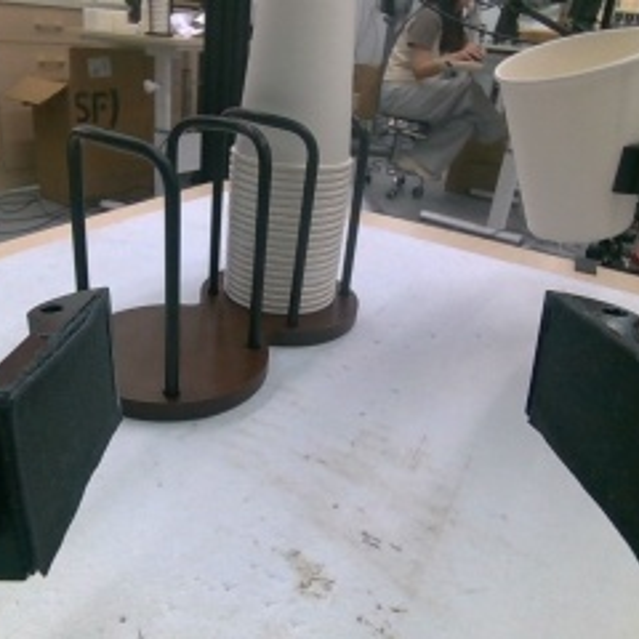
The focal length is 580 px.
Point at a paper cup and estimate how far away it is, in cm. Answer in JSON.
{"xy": [579, 83], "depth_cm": 25.5}
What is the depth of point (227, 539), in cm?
22.0
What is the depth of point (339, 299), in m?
0.395
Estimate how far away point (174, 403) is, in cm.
27.7
